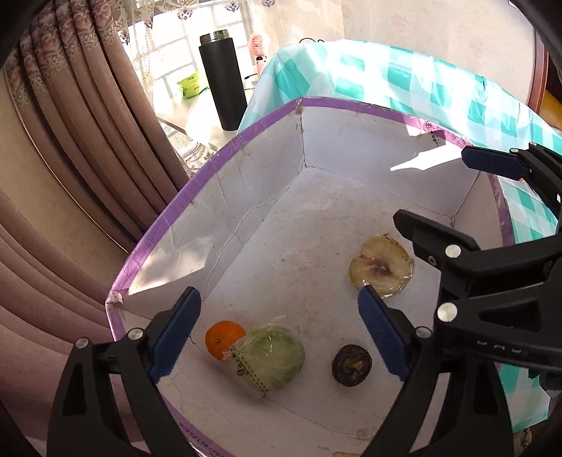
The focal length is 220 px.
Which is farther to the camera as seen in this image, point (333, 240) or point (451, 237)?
point (333, 240)

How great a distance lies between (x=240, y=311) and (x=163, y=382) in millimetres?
123

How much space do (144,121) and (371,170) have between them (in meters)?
0.64

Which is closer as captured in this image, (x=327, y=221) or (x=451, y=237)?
(x=451, y=237)

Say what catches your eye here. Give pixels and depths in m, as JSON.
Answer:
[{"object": "wrapped green fruit", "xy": [269, 357], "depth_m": 0.156}, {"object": "dark fruit", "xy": [351, 364], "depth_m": 0.152}]

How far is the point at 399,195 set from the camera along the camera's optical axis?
268mm

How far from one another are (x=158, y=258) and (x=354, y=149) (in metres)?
0.26

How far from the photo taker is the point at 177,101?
0.68 meters

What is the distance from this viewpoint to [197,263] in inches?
8.15

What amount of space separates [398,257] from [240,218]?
7.04 inches

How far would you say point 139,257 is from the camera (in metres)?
0.14

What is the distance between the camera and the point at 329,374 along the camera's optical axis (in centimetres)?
16.9

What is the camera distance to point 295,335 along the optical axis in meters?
0.20

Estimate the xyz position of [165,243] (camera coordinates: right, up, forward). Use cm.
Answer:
(-9.6, -1.1, 16.3)

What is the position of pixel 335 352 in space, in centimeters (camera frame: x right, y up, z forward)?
(5.3, -11.7, 18.1)

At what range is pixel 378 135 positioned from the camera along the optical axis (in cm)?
22.9

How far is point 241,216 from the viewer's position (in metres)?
0.25

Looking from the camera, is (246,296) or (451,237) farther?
(246,296)
